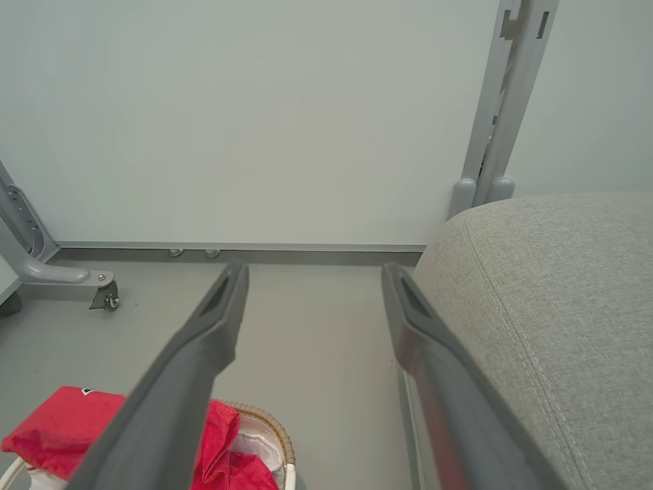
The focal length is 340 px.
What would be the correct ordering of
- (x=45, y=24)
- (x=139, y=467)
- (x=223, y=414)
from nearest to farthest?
1. (x=139, y=467)
2. (x=223, y=414)
3. (x=45, y=24)

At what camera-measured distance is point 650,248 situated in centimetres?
27.9

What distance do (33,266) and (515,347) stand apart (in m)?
0.928

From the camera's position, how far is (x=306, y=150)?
65.5 centimetres

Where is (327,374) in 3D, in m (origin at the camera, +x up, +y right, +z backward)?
(-0.238, 0.002, -0.604)

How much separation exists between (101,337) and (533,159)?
0.946 metres

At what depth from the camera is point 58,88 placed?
606 millimetres

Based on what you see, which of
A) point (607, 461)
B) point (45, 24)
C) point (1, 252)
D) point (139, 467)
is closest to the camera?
point (139, 467)

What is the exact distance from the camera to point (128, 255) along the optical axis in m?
0.924

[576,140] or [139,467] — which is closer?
[139,467]

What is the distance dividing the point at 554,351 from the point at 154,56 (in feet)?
2.264

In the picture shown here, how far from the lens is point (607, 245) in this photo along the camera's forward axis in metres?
0.290

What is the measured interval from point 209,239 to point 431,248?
1.822ft

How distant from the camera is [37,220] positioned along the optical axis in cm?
79.2

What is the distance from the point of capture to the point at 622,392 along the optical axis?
193mm

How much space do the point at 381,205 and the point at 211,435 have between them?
1.726 feet

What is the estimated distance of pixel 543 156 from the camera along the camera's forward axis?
641 millimetres

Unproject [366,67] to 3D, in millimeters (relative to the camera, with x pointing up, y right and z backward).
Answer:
(290, 65, -570)

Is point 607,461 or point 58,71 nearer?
point 607,461

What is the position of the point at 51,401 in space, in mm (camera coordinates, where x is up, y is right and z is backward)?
(-177, -312, -338)

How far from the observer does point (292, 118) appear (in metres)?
0.623

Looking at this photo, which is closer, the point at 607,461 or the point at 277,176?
the point at 607,461

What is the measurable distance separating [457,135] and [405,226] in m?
0.204
